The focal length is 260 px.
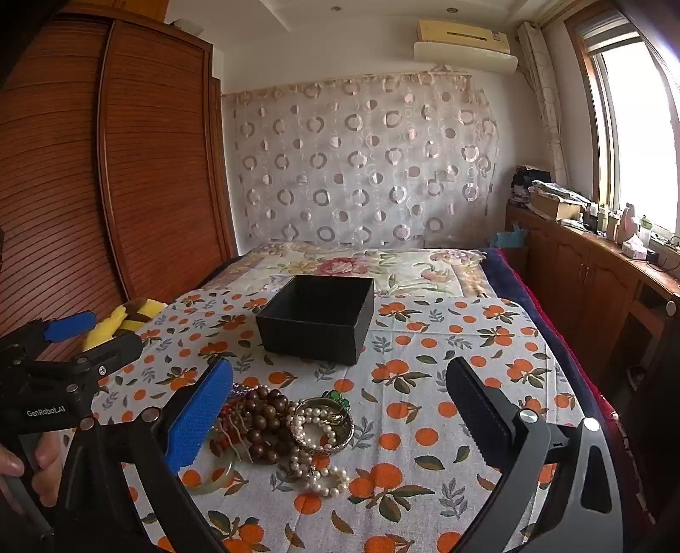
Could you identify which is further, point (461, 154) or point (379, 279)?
point (461, 154)

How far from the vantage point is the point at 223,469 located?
17.6cm

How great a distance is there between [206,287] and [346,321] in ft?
2.959

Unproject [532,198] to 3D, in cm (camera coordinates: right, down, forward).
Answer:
(141.1, -64.6, 143.9)

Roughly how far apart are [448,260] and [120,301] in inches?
59.52

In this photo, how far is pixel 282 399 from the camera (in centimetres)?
23.9

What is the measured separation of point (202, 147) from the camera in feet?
3.671

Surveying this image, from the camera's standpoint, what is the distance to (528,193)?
1542 millimetres

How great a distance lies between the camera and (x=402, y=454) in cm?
18.9

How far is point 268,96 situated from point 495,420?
2.510 metres

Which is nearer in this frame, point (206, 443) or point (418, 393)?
point (206, 443)

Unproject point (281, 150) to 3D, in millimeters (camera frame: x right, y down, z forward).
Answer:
(-495, -1173, 1998)

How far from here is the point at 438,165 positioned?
6.014 ft

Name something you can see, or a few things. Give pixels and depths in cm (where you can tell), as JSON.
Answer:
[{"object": "low cabinet", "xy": [595, 272]}, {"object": "pearl string", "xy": [323, 477]}, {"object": "pale green jade bangle", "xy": [215, 481]}, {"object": "gold bangle", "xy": [325, 421]}, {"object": "open black box", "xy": [317, 319]}, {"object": "floral cover", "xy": [361, 264], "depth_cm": 130.9}]

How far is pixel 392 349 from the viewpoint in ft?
1.059

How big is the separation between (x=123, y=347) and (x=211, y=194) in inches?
54.33

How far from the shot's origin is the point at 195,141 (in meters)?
1.049

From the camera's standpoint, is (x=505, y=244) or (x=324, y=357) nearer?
(x=324, y=357)
